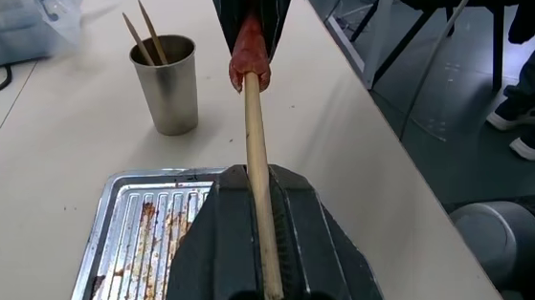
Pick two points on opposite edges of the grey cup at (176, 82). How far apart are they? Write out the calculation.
True span: about 5.1 cm
Opposite edges: (144, 94), (195, 76)
Span in the image = sqrt((195 - 144)^2 + (94 - 76)^2) = 54 px
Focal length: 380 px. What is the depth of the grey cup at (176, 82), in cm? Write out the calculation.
Depth = focal length * true span / span in the image = 380 * 5.1 / 54 = 35.9 cm
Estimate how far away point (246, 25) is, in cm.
13.9
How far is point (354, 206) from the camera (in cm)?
30.1
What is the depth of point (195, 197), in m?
0.31
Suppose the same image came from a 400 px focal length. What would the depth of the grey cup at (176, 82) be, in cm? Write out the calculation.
Depth = focal length * true span / span in the image = 400 * 5.1 / 54 = 37.8 cm
